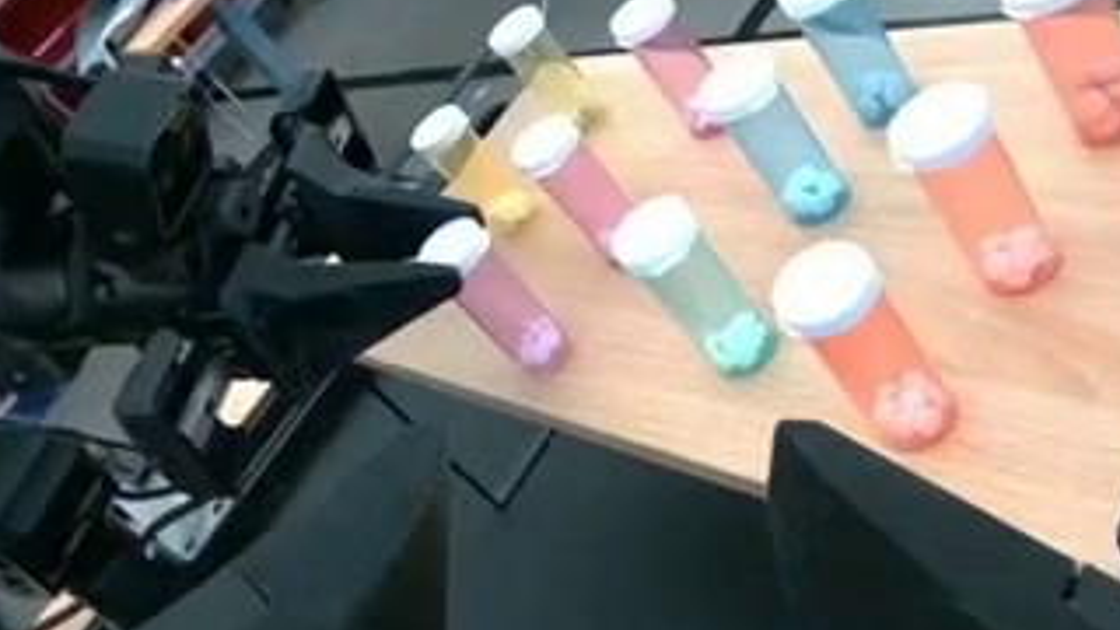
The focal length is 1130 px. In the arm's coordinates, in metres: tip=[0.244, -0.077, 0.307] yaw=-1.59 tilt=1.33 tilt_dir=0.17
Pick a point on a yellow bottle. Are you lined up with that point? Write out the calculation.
Yellow bottle: pixel (519, 40)
Where the gripper would land if lowered straight down: below the image
Error right in the image ≈ -0.094 m
Error up in the image ≈ 0.393 m
Image right, in the arm's axes = (cos(yaw), sin(yaw)) = (cos(-1.59), sin(-1.59)) = (-0.019, -1.000)
Image up, in the arm's axes = (-sin(yaw), cos(yaw)) = (1.000, -0.019)
Move = error right × image right + error up × image up = -0.094 × (-0.019, -1.000) + 0.393 × (1.000, -0.019) = (0.395, 0.087) m
Target = tip + move = (0.244, -0.077) + (0.395, 0.087) = (0.639, 0.010) m
Distance to move = √(0.395² + 0.087²) = 0.404 m
Lined up (within 0.02 m)? 0.404 ≥ 0.02, so no
